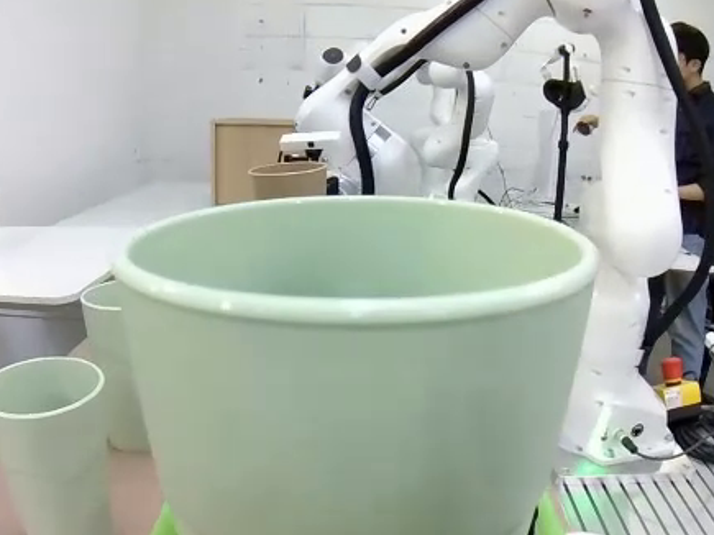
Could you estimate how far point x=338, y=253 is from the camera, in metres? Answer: It's 0.130 metres away.
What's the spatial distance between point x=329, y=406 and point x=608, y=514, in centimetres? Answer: I'd say 78.1 centimetres.
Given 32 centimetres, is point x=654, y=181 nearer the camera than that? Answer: no
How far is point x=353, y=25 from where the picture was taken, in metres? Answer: The camera is 3.310 metres from point x=353, y=25.
